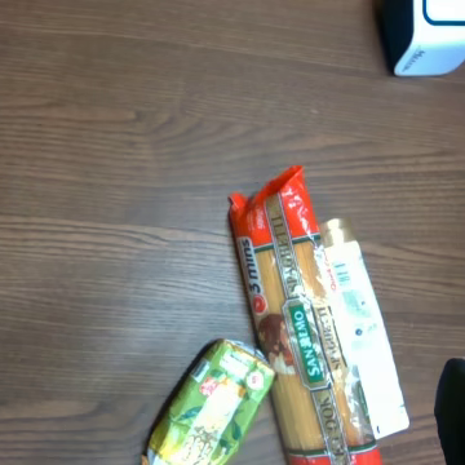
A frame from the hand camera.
<question>Sideways move to line up with the green packet, please. Reply in plain English.</question>
<answer>I'd say 0.6 centimetres left.</answer>
<question>Forward distance along the approach axis, fingertips to the green packet? Reply in plain English.</question>
<answer>Around 16.9 centimetres to go.</answer>
<question>Along the gripper frame's vertical axis, how far is the green packet from where the gripper points? Reply in plain English.</question>
<answer>Target offset 23.1 centimetres down.</answer>
